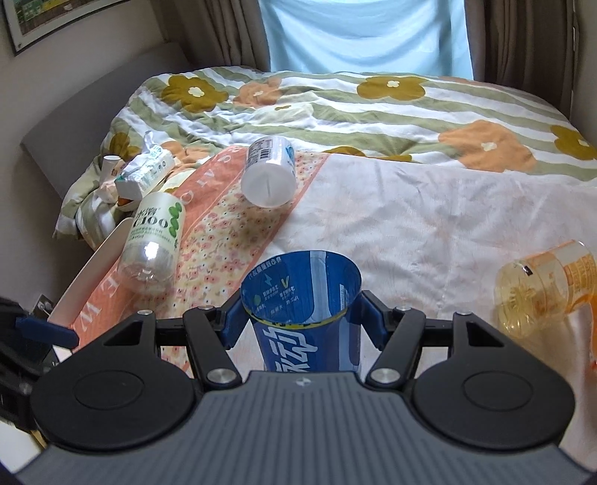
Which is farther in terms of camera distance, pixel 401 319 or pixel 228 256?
pixel 228 256

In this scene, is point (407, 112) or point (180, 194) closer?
point (180, 194)

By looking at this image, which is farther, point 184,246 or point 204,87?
point 204,87

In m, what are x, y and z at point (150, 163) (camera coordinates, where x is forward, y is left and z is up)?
(0.711, 0.442, 0.201)

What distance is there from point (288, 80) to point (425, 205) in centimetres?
106.3

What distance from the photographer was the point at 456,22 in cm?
90.6

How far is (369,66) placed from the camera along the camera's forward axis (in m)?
1.28

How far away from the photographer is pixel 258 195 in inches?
12.16

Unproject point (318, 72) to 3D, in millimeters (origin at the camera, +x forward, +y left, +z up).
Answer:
(1428, -94, 929)

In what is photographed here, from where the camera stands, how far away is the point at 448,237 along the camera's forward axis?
24.2 centimetres

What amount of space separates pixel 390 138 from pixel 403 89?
1.093 feet

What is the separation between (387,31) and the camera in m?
1.11

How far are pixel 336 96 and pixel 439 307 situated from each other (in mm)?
924

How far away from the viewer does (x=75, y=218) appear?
0.84m

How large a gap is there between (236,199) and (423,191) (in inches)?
8.98

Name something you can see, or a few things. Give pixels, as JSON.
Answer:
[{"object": "blue cut-bottle cup", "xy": [302, 320]}, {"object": "orange cup", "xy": [540, 287]}]

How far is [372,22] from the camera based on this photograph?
1097 mm

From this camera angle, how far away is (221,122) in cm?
101.8
